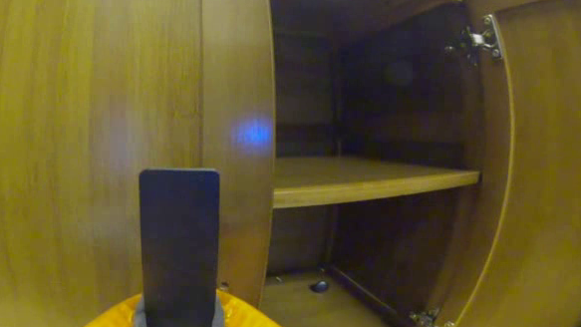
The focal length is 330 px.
What's the spatial distance between pixel column 277, row 278 and pixel column 12, row 208, in mm?
=> 584
Find the depth of pixel column 26, row 190. (in mm)
=> 139
Find the depth of pixel column 197, row 184. (in mm)
=> 112
the depth at pixel column 110, row 202, in mm?
=> 152
